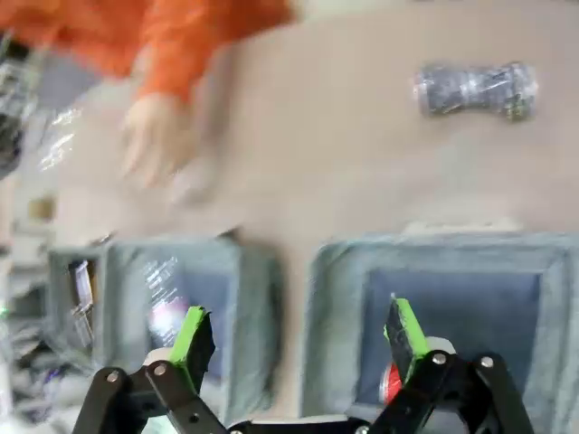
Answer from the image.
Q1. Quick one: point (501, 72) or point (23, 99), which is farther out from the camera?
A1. point (23, 99)

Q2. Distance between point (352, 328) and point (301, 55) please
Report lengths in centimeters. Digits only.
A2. 37.2

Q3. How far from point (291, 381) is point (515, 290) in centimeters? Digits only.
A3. 29.1

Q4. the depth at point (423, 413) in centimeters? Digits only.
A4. 7.3

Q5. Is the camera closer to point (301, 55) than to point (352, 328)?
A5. no

